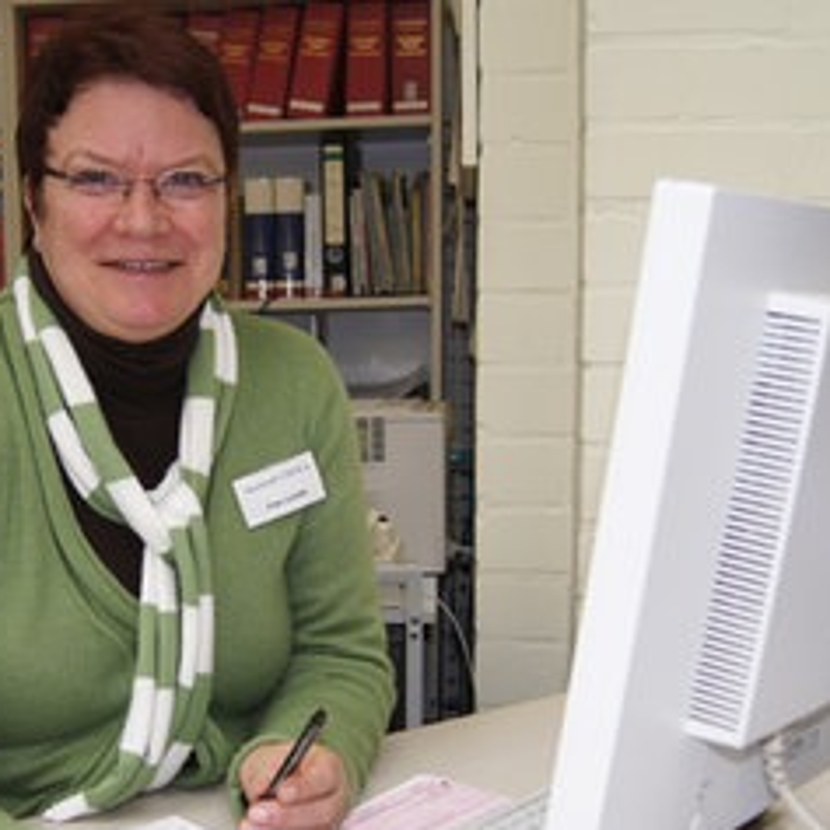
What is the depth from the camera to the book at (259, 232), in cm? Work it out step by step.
Edges: (257, 176), (259, 302)
True size across the view ~ 31.0 cm
Size in pixels = sqrt((259 - 257)**2 + (302 - 176)**2) = 126 px
Focal length ~ 1400 px
Depth = focal length * true size / size in pixels = 1400 * 31.0 / 126 = 344.4 cm
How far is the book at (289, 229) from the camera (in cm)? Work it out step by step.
Edges: (288, 176), (290, 298)
True size across the view ~ 30.1 cm
Size in pixels = sqrt((290 - 288)**2 + (298 - 176)**2) = 122 px
Depth = focal length * true size / size in pixels = 1400 * 30.1 / 122 = 345.4 cm
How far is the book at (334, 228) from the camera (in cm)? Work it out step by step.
Edges: (333, 141), (336, 296)
True size across the view ~ 38.2 cm
Size in pixels = sqrt((336 - 333)**2 + (296 - 141)**2) = 155 px
Depth = focal length * true size / size in pixels = 1400 * 38.2 / 155 = 345.0 cm
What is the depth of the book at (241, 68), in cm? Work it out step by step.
Edges: (258, 10), (242, 113)
True size across the view ~ 25.4 cm
Size in pixels = sqrt((258 - 242)**2 + (113 - 10)**2) = 104 px
Depth = focal length * true size / size in pixels = 1400 * 25.4 / 104 = 341.9 cm
